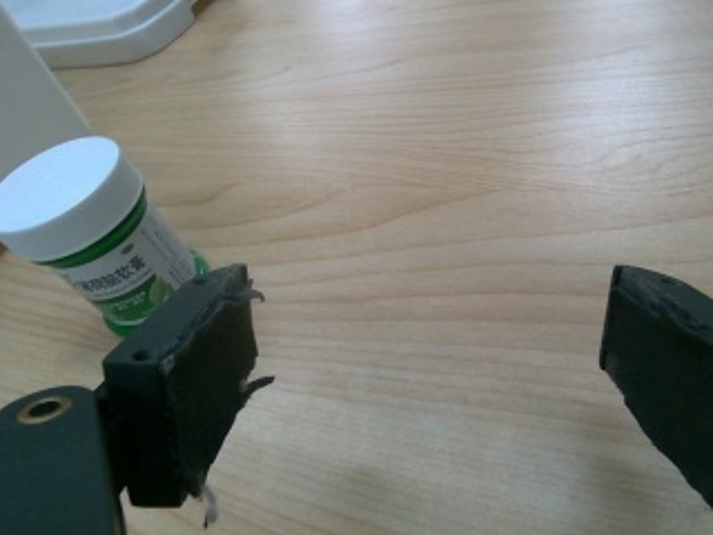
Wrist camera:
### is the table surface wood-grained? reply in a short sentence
yes, the table has a light wood grain.

### Of the point at column 81, row 353 and the point at column 310, row 507, which has the smaller depth?
That would be the point at column 310, row 507.

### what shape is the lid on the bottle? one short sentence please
the lid is round, like a short cylinder.

### Depth to the point at column 317, row 161, please.
That's 20.6 centimetres.

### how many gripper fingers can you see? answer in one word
two

### Find which of the point at column 694, row 63 and the bottle @ column 96, row 228 lies farther from the camera.
The point at column 694, row 63 is deeper.

### Camera distance of the point at column 444, row 208?
Approximately 16.9 centimetres.

